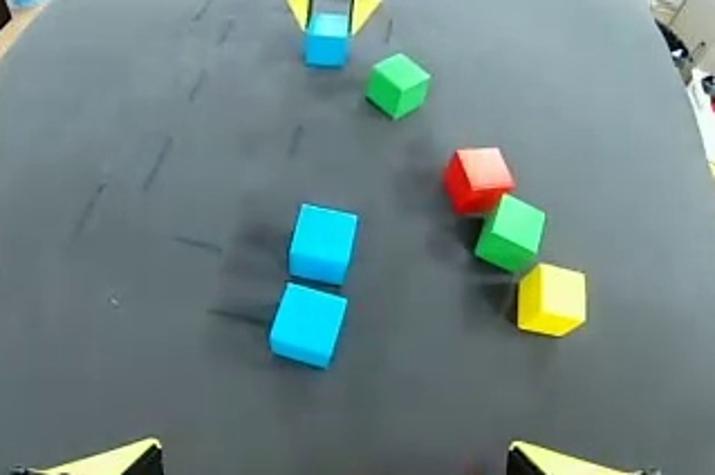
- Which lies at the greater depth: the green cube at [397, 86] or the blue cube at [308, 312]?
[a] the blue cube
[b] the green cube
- b
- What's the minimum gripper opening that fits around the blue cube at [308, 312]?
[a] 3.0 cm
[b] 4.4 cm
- a
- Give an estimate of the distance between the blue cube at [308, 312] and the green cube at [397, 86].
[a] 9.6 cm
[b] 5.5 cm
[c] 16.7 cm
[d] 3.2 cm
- c
